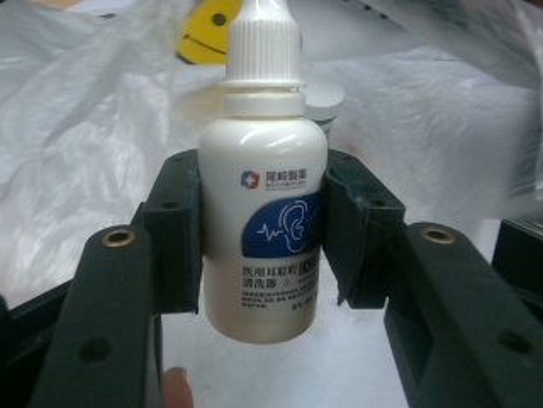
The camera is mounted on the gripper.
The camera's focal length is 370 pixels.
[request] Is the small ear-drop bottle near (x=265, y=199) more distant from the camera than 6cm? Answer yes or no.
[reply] Yes
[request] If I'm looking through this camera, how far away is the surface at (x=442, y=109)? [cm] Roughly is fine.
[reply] Depth: 35cm.
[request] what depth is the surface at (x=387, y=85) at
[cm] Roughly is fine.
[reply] Its depth is about 37cm.
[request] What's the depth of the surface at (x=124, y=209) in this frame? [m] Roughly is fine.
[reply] That's 0.24m.
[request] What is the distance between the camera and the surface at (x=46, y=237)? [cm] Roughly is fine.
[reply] Depth: 22cm.
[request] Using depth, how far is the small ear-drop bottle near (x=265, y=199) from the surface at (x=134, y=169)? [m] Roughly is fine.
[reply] Around 0.20m.
